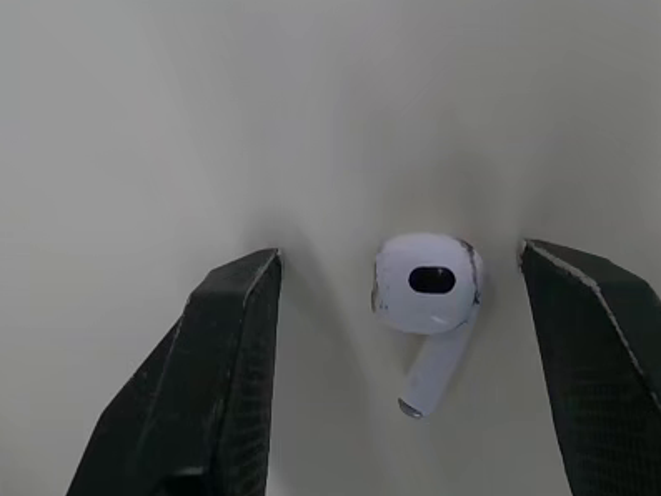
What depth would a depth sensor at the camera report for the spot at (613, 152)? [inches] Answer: 4 inches
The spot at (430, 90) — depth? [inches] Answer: 4 inches
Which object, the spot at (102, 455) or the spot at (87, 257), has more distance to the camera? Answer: the spot at (87, 257)
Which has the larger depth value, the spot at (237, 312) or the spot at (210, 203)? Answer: the spot at (210, 203)
